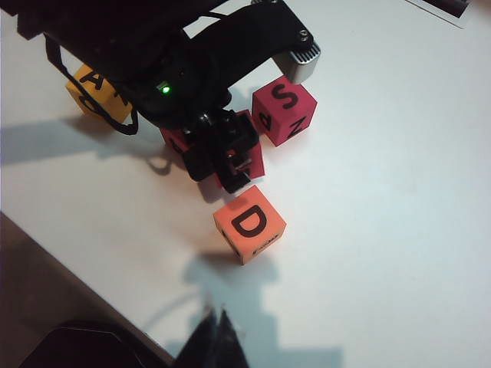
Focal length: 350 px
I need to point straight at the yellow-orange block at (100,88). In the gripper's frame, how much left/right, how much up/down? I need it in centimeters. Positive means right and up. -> [-15.8, -2.8]
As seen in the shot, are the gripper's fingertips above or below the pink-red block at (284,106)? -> below
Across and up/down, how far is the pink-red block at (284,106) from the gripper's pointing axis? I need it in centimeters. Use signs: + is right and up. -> [+3.9, -4.4]
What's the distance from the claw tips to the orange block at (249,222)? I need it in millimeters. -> 232
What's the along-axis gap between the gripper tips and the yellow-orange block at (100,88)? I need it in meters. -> 0.308
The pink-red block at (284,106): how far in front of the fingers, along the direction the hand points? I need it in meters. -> 0.300
